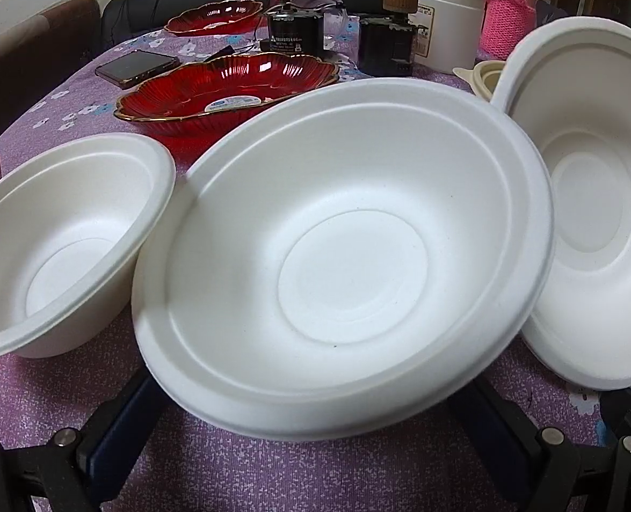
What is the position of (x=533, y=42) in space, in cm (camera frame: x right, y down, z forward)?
(7.7, -7.7, 7.9)

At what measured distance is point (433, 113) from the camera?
0.322ft

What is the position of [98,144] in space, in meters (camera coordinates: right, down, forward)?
(-0.106, -0.056, 0.130)

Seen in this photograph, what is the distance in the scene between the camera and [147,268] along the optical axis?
0.095m

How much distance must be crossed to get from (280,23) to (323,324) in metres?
0.301

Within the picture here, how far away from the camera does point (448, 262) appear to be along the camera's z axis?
92 mm

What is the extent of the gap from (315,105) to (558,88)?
0.105 m

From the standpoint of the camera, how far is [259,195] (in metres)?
0.121

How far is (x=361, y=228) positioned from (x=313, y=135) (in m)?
0.040

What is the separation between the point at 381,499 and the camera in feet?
0.271

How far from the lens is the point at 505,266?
2.58 inches

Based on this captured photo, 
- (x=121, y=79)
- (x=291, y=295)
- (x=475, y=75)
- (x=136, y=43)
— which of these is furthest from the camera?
(x=136, y=43)

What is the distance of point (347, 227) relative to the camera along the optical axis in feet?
0.378

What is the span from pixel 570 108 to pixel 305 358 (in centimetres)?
15.2

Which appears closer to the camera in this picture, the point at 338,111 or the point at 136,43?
the point at 338,111

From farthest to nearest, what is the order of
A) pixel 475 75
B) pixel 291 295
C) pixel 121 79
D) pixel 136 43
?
pixel 136 43
pixel 121 79
pixel 475 75
pixel 291 295

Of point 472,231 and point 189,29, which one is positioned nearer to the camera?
point 472,231

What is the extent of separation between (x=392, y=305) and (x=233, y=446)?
0.226ft

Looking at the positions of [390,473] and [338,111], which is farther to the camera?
[338,111]

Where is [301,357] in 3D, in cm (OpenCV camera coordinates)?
(-0.4, 2.9, 9.1)

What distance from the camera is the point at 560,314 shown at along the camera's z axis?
0.367 feet

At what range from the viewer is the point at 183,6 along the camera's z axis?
3.252 feet

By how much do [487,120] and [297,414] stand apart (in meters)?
0.094
